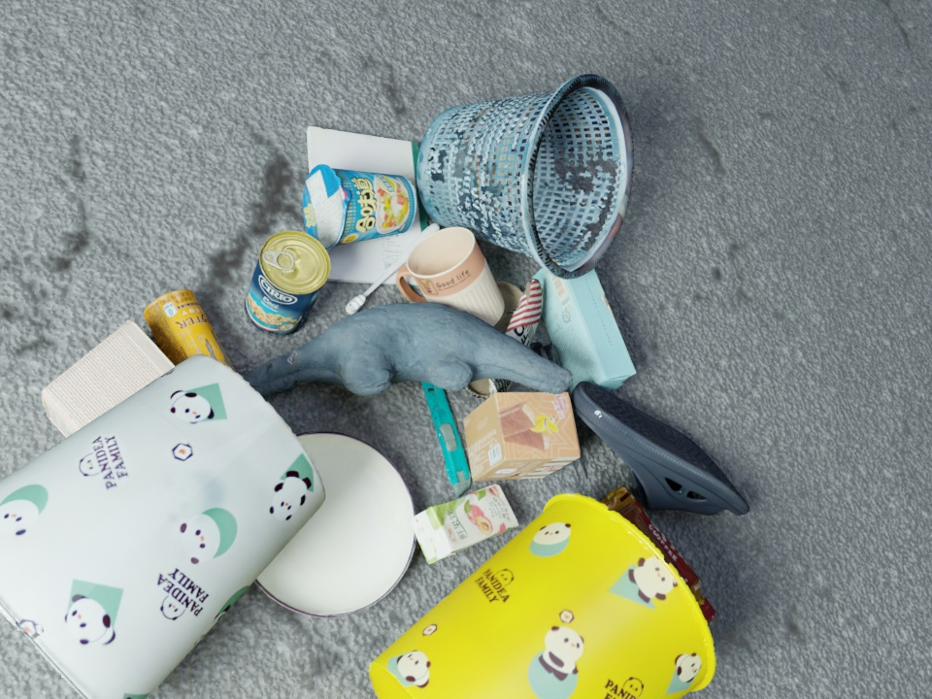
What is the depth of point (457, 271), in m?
1.002
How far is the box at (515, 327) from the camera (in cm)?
107.3
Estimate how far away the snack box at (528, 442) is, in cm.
100.5
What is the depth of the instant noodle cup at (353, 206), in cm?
104.4
